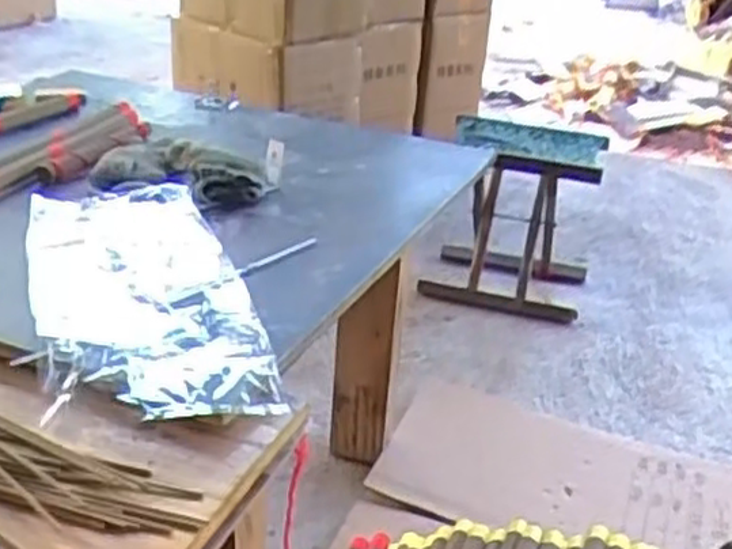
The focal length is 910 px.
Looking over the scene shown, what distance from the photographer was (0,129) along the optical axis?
115.2cm

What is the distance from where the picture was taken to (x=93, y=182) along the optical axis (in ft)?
3.06

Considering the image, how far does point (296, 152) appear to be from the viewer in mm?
1091

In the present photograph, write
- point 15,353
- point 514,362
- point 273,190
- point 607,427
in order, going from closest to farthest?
1. point 15,353
2. point 273,190
3. point 607,427
4. point 514,362

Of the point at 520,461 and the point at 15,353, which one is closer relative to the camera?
the point at 15,353

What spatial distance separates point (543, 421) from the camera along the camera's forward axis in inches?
54.21

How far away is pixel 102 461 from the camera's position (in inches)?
23.24

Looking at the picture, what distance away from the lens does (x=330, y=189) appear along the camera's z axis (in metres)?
1.03

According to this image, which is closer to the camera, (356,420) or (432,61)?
(356,420)

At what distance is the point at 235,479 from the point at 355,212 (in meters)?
0.45

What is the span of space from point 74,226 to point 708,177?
1992 millimetres

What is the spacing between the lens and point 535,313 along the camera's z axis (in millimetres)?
1678

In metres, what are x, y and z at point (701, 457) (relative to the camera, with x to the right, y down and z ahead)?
(0.485, 0.264, 1.337)

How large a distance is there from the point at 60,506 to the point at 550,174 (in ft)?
4.08

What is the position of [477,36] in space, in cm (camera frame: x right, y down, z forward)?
(27.9, -59.7, 229.6)

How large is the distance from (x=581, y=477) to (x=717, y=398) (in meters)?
0.36

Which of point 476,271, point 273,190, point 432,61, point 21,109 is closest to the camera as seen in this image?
point 273,190

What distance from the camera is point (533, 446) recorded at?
130.4 centimetres

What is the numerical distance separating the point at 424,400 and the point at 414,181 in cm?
48.5

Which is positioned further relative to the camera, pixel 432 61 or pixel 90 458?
pixel 432 61

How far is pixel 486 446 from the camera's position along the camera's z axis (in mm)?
1297

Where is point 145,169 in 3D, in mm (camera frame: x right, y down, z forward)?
(-238, -114, 981)

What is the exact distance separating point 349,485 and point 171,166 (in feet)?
1.66
